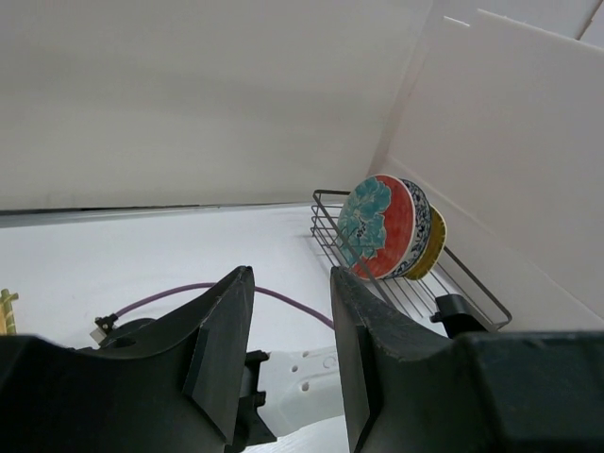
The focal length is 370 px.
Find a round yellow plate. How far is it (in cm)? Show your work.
Position in the image: (428, 259)
Edges: (417, 280), (441, 216)
Span in the image = √((441 - 417)² + (280 - 216)²) = 68 px
Physical span ≈ 14.0 cm
Distance from the camera = focal length × physical span / span in the image = 370 × 14.0 / 68 = 76.2 cm
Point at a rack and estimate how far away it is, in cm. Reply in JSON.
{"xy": [413, 297], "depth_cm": 80.5}
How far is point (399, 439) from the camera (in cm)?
5.7
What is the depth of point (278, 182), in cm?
93.6
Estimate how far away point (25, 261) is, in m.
0.559
